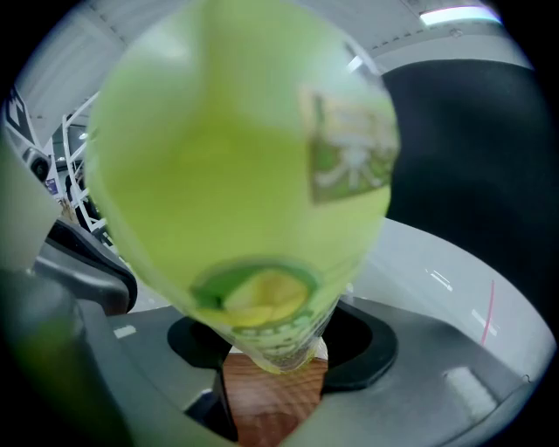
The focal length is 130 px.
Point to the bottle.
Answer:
(244,174)

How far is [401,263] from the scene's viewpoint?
0.713 metres
